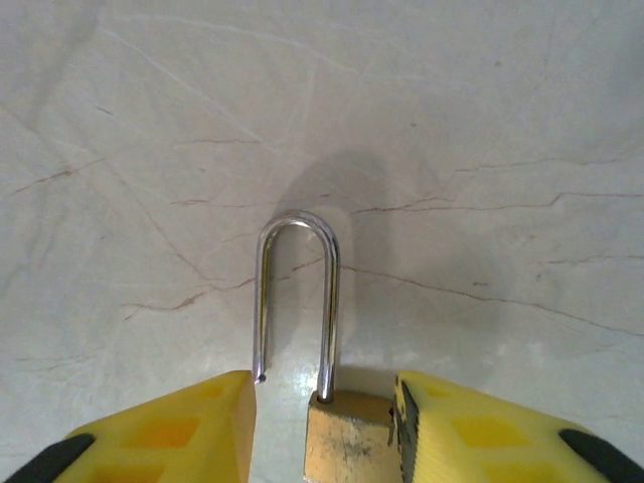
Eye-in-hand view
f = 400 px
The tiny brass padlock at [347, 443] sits 108 millimeters from the camera.
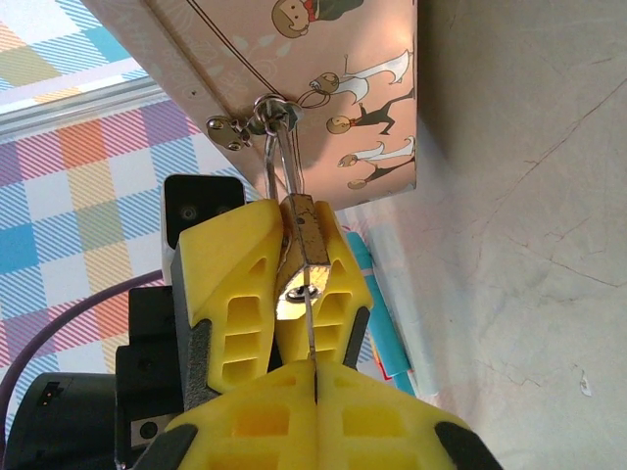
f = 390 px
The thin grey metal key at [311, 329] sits 113 millimeters from the camera.
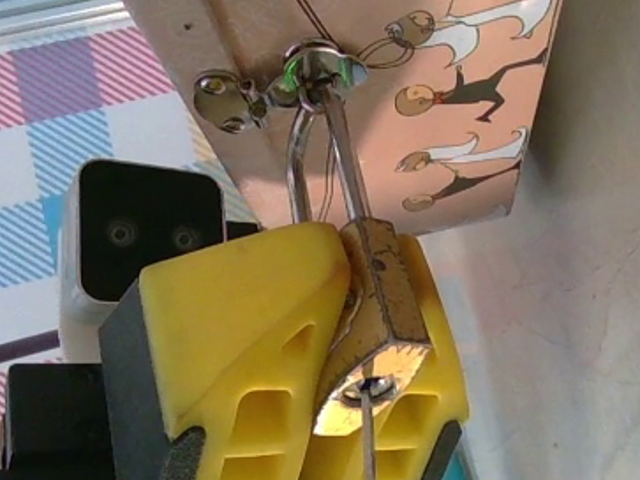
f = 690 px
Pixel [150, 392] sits 114 millimeters from the camera.
